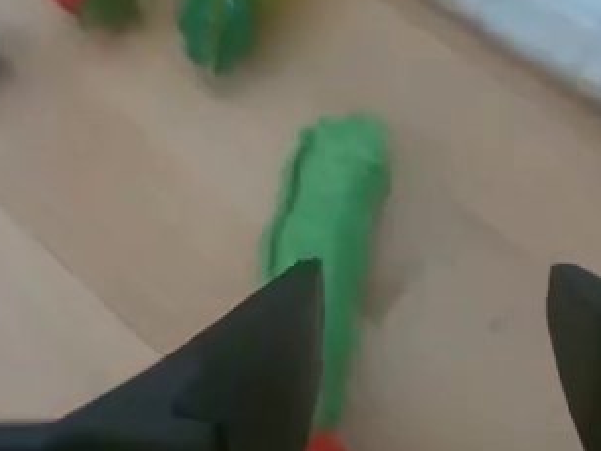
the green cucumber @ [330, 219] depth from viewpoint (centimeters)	17.7
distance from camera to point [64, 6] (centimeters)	22.8
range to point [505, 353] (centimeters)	18.3
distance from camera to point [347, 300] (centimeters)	17.4
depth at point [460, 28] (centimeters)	22.2
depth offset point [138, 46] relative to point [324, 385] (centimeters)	6.6
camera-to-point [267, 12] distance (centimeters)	23.5
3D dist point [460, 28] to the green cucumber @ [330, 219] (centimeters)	9.7
